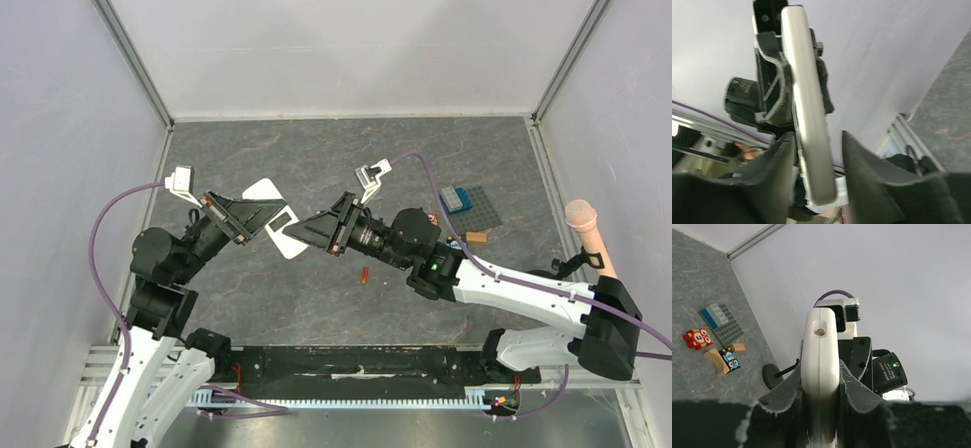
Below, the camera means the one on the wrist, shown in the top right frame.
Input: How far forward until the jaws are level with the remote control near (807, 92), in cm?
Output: Approx. 0.8 centimeters.
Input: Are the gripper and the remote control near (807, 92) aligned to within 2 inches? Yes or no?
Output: Yes.
